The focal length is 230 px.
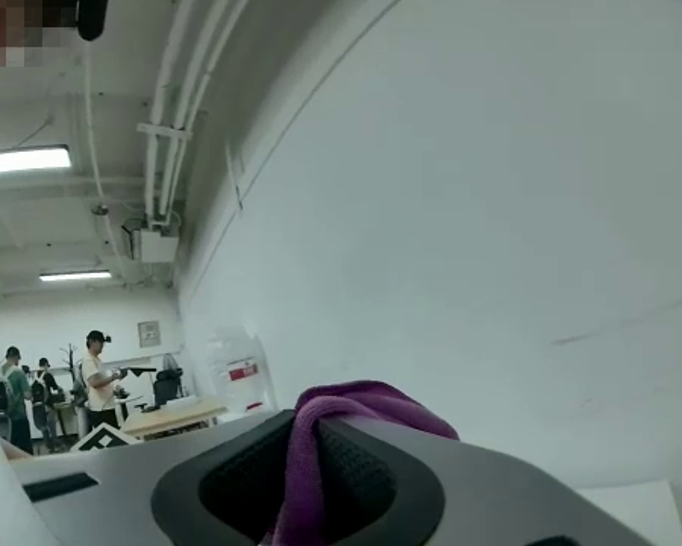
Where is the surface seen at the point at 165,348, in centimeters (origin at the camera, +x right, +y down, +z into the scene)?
(-366.7, 154.0, 384.5)

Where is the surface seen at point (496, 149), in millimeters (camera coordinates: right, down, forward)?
(342, -272, 435)

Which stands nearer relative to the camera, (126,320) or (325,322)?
(325,322)

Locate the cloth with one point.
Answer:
(294, 513)

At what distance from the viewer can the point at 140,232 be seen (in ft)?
7.50

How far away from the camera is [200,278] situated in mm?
2333

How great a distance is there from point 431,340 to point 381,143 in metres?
0.57

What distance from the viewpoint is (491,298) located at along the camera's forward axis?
45.4 centimetres

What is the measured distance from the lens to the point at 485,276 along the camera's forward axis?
46.5cm

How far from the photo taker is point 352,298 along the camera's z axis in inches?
29.39

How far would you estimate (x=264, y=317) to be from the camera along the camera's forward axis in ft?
3.95

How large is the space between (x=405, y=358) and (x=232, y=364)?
0.96 meters

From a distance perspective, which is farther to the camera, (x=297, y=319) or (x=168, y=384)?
(x=168, y=384)

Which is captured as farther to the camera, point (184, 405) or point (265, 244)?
point (184, 405)

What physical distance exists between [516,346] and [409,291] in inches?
11.07

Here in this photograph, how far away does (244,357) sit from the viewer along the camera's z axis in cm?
116.6

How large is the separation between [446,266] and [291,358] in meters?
0.81

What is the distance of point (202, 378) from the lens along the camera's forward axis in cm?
285.5
